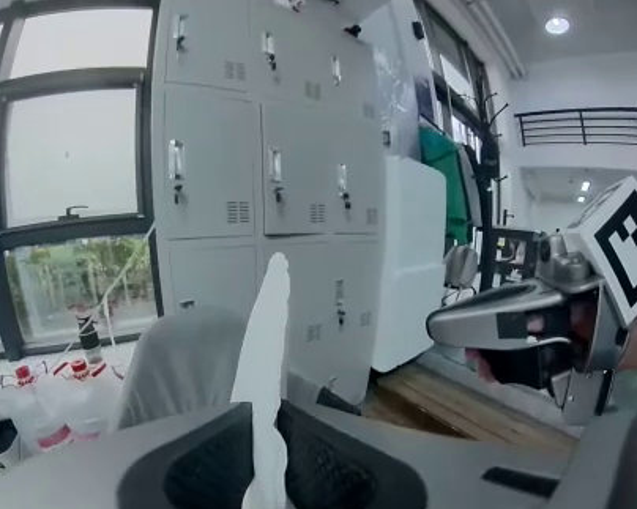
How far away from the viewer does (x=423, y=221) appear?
1.22 metres

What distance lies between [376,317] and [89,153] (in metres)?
1.74

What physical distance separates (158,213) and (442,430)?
138.7cm

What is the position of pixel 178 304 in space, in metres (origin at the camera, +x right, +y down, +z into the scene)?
(-0.400, 0.142, 0.598)

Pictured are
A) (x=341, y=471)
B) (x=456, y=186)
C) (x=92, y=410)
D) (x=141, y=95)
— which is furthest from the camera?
(x=456, y=186)

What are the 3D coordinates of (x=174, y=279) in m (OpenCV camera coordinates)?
(-0.403, 0.065, 0.588)

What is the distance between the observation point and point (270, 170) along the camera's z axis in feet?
2.46

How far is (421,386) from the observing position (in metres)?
1.16

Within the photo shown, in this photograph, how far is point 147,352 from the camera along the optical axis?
41.0 cm

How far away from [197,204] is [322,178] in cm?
46.0

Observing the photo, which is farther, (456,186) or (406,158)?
(456,186)

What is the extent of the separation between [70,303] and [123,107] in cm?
120.4

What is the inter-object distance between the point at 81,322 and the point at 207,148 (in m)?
1.07

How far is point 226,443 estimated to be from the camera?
6.6 cm

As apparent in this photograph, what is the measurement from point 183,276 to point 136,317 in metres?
0.99

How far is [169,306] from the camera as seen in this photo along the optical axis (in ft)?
1.90

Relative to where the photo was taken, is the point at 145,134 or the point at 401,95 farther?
the point at 401,95

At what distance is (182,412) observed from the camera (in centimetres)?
43.6

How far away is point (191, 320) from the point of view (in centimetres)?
50.7

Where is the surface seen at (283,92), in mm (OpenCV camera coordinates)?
(-99, -567, 758)

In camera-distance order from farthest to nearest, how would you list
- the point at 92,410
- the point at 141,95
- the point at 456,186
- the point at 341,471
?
the point at 456,186
the point at 141,95
the point at 92,410
the point at 341,471

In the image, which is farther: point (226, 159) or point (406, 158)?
point (406, 158)

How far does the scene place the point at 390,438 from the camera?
63mm
